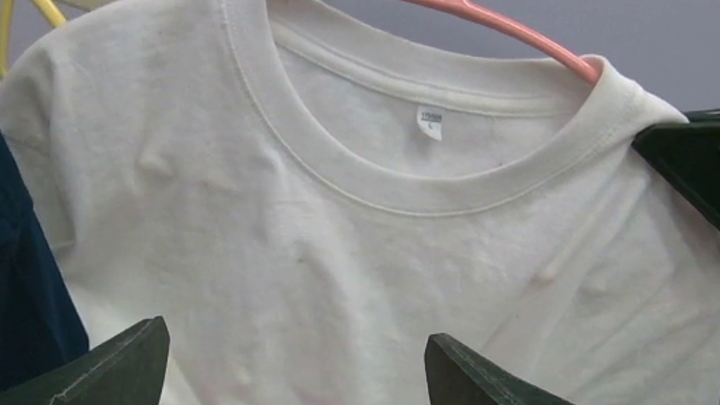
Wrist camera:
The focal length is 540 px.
side-to-side offset of the white t-shirt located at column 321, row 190 from fingertips
Answer in meters.
Answer:
0.010 metres right
Moving forward 0.2 metres along where it's aimed, does the hand stay short of the white t-shirt? True or false?
Answer:
False
